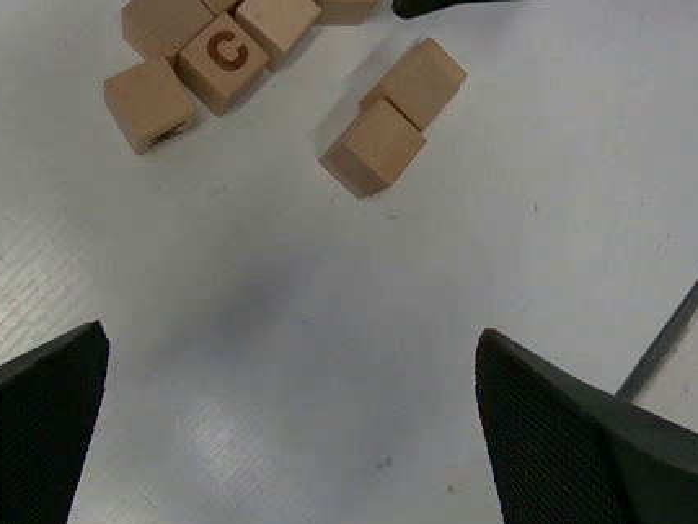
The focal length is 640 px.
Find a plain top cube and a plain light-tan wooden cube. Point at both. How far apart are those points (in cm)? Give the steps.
Plain top cube: pixel (276, 13), depth ≈ 29.7 cm
Plain light-tan wooden cube: pixel (424, 79), depth ≈ 29.9 cm
Offset across the image ≈ 7.6 cm
Depth offset = 29.9 − 29.7 = 0.2 cm
Total distance = √(offset across the image² + depth offset²) = √(7.6² + 0.2²) = 7.6 cm
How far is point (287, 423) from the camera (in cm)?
31.5
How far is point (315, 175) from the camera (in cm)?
32.7
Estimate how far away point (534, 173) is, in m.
0.362
